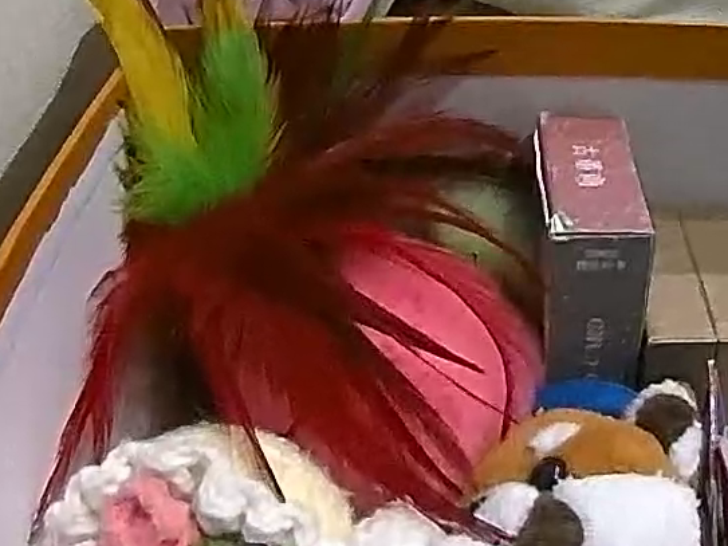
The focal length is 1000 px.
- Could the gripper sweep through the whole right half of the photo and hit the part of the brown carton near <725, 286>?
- Yes
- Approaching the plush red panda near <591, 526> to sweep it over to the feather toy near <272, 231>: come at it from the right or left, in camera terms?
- Right
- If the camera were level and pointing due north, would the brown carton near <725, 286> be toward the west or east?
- East
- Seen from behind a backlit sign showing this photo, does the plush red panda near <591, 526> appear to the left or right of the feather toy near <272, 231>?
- Left
